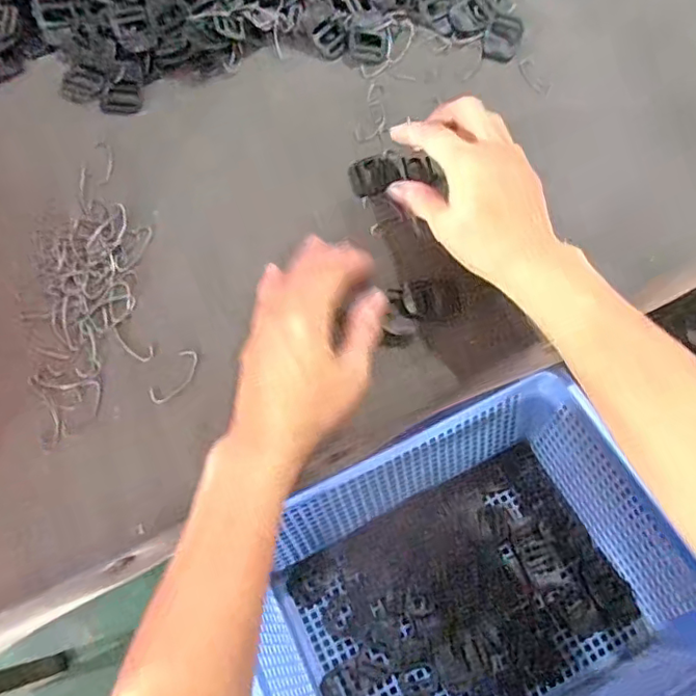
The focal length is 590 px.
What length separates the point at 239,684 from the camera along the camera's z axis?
0.28 metres

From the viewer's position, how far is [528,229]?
0.34 metres

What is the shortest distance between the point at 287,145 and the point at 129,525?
0.29 metres

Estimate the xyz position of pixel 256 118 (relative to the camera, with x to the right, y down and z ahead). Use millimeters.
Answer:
(-67, -171, 464)

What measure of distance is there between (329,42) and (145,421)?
0.32m

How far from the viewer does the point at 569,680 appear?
1.397ft

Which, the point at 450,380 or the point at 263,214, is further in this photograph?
the point at 263,214

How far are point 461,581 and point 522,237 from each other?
0.919ft

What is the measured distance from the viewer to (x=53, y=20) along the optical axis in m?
0.49

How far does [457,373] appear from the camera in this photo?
38.5 centimetres

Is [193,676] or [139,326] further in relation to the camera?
[139,326]

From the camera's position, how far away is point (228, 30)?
476mm

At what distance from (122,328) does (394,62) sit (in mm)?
287

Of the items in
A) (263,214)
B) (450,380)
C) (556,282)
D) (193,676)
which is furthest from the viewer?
(263,214)

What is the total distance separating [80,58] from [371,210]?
0.25 metres

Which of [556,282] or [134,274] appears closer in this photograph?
[556,282]

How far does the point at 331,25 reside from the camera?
478 mm

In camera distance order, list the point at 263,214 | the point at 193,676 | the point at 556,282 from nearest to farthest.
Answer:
the point at 193,676, the point at 556,282, the point at 263,214

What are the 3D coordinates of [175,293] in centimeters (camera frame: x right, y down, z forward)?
(-11.4, -3.5, 41.1)

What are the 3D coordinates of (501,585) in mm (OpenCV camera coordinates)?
(125, 194, 461)

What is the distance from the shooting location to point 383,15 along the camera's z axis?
481 millimetres

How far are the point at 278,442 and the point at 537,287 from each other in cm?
17.1

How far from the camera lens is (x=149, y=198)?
17.26 inches
